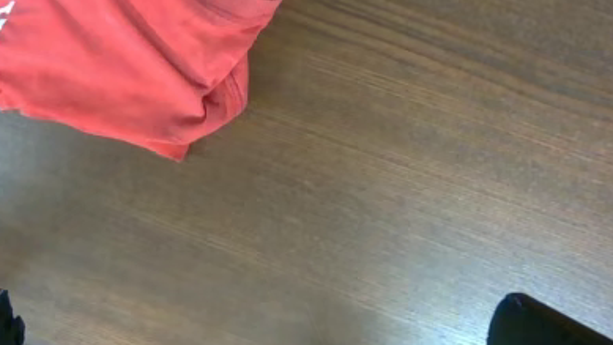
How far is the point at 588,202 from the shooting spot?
376 millimetres

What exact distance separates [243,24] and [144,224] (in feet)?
0.561

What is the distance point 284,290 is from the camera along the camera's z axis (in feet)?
1.268

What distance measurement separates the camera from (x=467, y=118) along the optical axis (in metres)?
0.369

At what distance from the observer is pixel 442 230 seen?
14.95 inches

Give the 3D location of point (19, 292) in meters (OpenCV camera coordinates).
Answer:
(-0.226, 0.095, 0.389)

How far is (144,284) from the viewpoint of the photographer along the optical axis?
38.7 centimetres

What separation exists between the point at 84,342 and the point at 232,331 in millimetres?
118

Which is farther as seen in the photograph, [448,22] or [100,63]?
[448,22]

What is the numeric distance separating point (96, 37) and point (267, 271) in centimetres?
20.5

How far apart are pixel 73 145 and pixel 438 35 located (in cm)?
28.0

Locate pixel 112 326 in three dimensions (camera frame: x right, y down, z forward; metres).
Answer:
(-0.150, 0.119, 0.392)

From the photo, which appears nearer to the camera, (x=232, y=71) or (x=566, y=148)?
(x=232, y=71)

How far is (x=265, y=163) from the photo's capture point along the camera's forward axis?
1.228 feet

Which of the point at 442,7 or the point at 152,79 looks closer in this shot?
the point at 152,79

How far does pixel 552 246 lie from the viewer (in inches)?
14.98

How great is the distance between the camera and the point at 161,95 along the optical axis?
333 millimetres

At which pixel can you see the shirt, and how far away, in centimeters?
(114, 8), 30.2 centimeters
